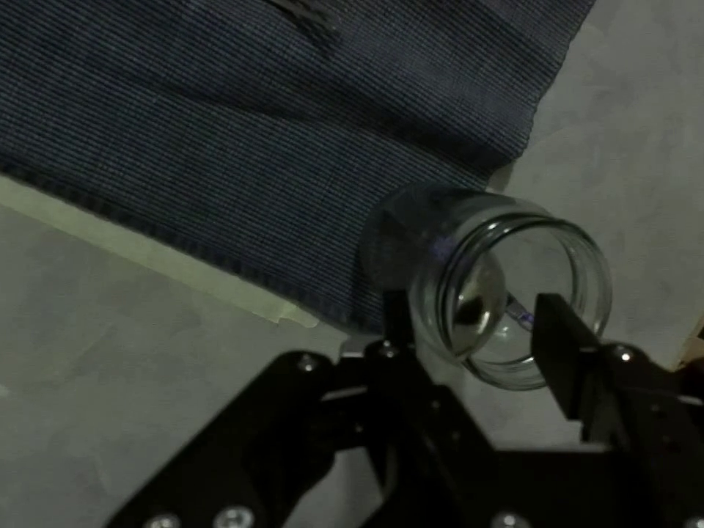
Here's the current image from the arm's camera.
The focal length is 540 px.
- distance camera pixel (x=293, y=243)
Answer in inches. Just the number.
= 12.4
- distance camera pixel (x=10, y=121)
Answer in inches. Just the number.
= 10.7
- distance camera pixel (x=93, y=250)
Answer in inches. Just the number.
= 11.7
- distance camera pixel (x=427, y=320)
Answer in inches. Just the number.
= 8.1
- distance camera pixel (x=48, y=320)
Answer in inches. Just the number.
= 11.8
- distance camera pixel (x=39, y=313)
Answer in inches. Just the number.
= 11.7
